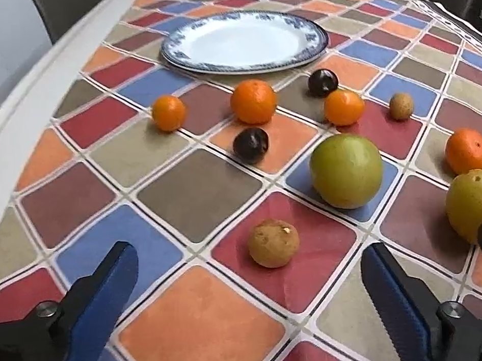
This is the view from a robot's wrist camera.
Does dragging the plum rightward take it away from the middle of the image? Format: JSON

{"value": "yes"}

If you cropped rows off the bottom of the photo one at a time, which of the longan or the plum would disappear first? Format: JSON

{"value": "the longan"}

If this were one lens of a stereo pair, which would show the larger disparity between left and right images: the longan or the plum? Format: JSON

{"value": "the longan"}

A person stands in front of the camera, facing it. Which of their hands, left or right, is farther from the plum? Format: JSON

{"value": "right"}

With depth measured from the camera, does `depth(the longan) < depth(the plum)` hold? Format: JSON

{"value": "yes"}

